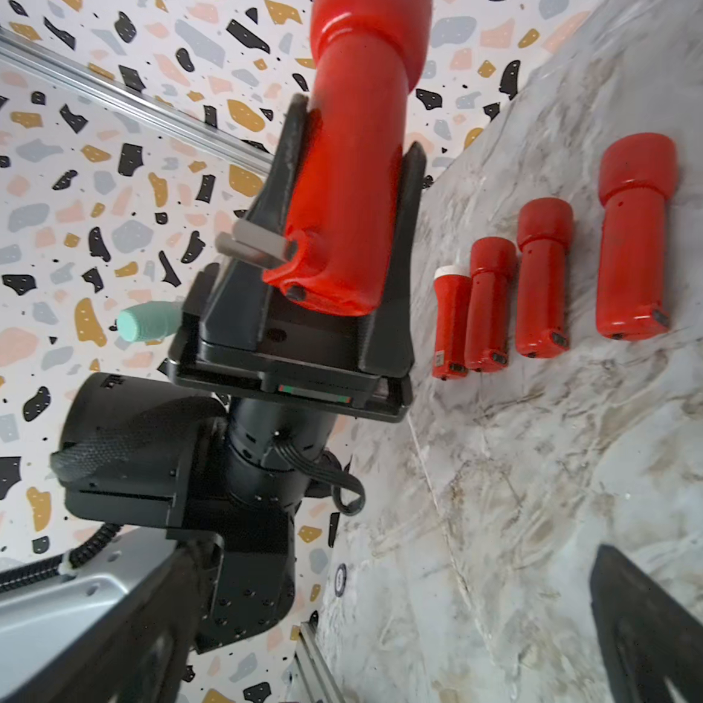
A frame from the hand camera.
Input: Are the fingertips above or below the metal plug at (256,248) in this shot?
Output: below
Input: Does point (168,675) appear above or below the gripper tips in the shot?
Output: below
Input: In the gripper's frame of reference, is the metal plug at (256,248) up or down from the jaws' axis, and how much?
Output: 5.8 centimeters up
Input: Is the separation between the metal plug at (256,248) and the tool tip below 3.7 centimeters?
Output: no
